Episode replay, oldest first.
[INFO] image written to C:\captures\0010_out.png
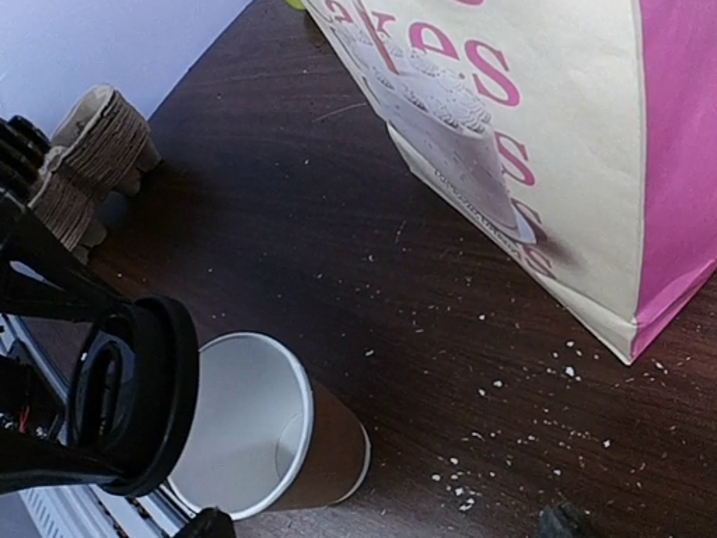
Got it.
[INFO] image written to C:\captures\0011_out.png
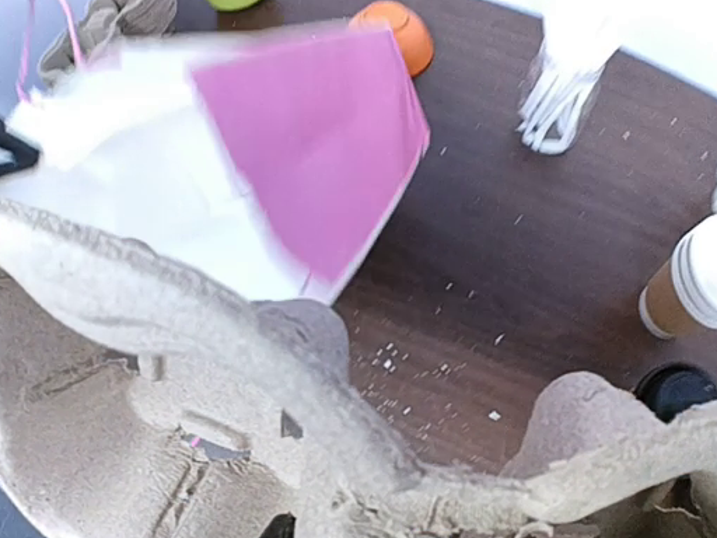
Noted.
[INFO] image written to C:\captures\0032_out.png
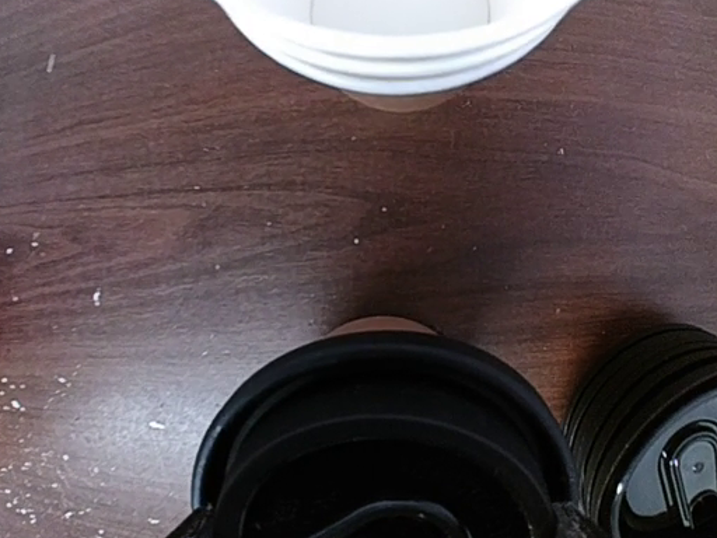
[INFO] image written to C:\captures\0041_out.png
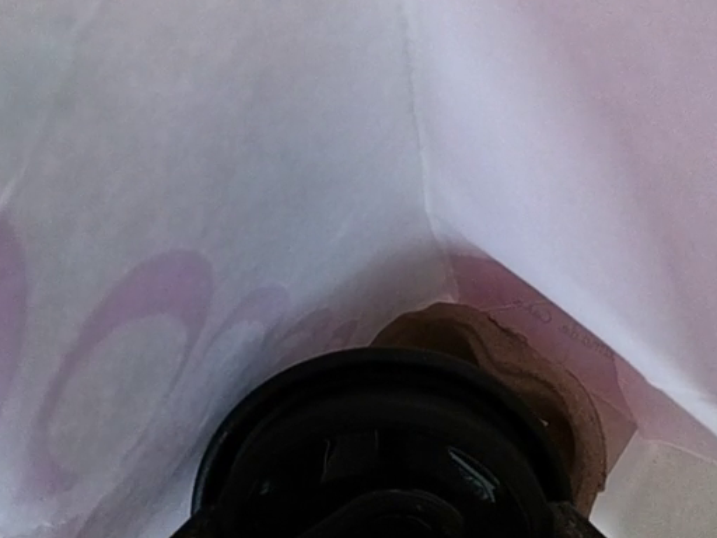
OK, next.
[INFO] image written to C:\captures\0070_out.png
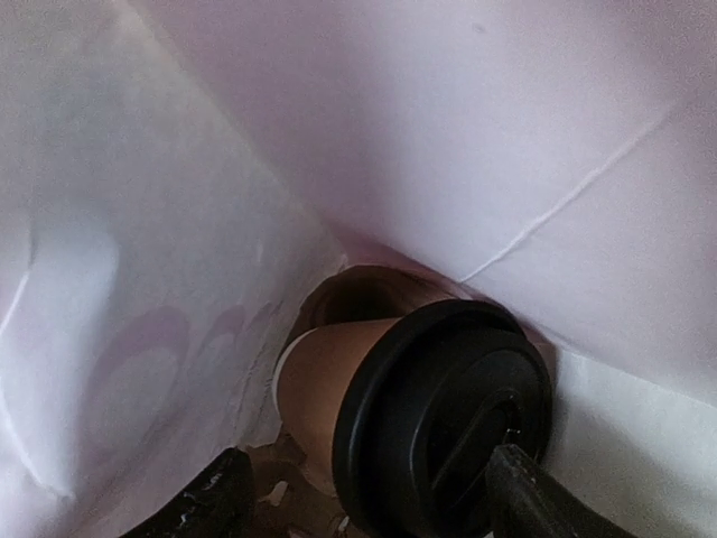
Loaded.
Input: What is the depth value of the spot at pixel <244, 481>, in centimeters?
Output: 8.3
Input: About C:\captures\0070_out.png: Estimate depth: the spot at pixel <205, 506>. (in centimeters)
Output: 6.3
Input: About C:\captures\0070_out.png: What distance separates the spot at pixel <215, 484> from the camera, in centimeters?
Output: 7.1
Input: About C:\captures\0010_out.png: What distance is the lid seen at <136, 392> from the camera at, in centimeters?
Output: 15.1
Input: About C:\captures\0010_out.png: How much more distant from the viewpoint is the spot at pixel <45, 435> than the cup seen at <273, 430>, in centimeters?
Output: 10.9
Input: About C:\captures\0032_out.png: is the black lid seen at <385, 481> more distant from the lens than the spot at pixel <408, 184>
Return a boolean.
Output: false
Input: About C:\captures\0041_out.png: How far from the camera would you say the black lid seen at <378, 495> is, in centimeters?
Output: 8.0
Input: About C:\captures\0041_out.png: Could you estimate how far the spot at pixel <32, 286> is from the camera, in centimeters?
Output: 7.6
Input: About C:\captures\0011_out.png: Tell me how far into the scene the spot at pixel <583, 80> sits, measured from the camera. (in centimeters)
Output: 37.3
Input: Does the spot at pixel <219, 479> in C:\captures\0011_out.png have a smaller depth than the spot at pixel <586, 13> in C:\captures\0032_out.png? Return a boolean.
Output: true
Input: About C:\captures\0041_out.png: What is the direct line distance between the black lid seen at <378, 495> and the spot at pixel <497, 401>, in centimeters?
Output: 2.9
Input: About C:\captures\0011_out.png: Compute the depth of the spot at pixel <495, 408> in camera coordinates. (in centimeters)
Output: 38.9
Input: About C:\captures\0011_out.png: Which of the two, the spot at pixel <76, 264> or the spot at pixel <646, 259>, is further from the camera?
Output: spot at pixel <646, 259>
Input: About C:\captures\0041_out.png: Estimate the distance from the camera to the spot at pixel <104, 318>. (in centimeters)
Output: 8.9
